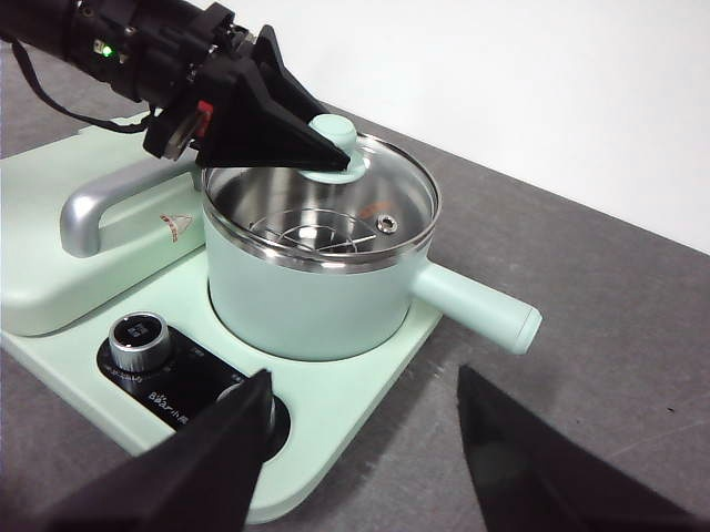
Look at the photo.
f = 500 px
required lateral move for the pot at <318, 265> - Left.
forward gap from fingertips along the tool axis to the pot at <318, 265> - 154 millimetres.
